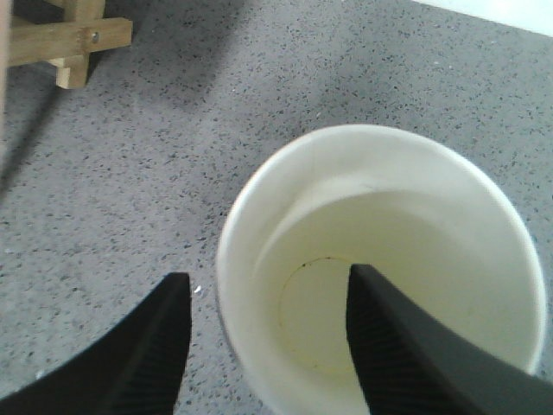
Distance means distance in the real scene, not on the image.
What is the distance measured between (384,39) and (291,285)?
19.0cm

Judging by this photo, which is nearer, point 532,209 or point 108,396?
point 108,396

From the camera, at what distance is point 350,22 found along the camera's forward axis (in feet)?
1.049

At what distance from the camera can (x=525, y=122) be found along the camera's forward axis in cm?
28.1

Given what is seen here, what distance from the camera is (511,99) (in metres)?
0.288

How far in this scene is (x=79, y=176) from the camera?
0.279m

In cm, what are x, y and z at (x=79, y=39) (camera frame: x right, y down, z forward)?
(-11.6, -9.2, 26.8)

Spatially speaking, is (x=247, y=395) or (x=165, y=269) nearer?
(x=247, y=395)

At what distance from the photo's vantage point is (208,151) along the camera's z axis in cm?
28.5

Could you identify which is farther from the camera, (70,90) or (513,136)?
(70,90)

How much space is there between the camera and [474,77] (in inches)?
11.62

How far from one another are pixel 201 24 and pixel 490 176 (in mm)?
230

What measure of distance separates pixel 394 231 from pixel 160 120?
0.604 ft

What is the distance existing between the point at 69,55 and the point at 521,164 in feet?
0.951

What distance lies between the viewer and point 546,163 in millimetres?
270

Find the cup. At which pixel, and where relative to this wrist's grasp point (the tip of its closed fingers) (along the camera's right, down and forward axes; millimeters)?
(380,259), offset (52, 3, 74)

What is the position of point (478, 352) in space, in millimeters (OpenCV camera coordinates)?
(38, 29, 76)

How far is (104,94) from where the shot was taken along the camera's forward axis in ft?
0.992
